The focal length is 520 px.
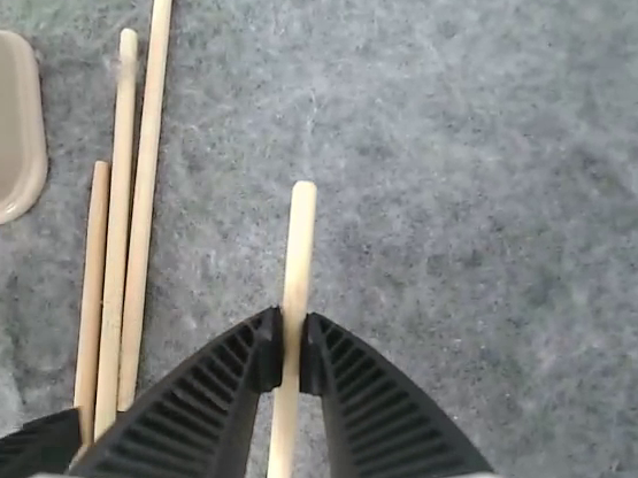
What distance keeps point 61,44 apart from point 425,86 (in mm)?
132

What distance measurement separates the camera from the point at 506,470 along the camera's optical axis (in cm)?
13.5

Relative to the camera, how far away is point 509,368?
5.49 inches

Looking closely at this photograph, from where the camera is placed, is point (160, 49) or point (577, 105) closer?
point (577, 105)

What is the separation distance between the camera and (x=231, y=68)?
0.174m

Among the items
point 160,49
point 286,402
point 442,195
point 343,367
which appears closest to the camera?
point 343,367

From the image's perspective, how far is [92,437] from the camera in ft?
0.524

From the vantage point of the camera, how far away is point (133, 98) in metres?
0.178

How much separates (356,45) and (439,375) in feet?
0.341

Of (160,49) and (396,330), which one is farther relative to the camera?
(160,49)

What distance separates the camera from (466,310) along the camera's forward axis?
145mm

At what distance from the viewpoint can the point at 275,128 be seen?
0.546 feet

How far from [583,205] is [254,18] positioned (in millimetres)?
119

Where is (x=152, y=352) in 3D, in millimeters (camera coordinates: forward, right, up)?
(163, -52, -35)

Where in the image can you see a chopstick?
(297, 246)

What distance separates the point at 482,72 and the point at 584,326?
7.8cm

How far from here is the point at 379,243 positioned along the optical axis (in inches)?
6.05

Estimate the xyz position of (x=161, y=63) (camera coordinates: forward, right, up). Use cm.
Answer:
(17.8, -5.3, 5.9)
